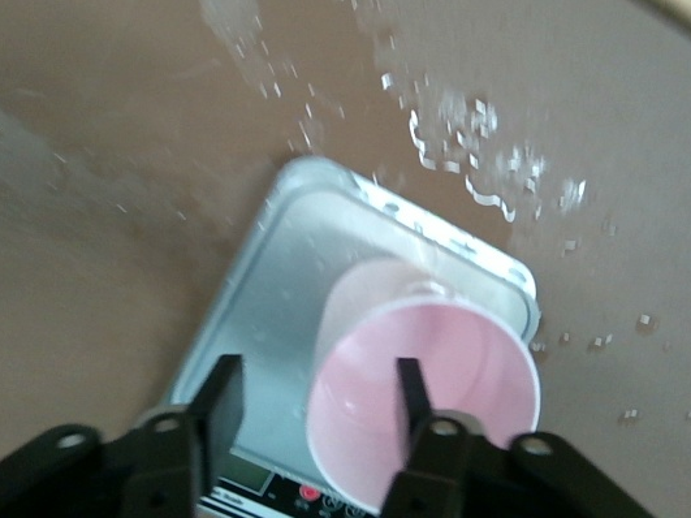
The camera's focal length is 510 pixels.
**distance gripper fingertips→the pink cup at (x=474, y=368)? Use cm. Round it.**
about 9 cm

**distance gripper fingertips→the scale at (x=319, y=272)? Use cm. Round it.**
about 8 cm

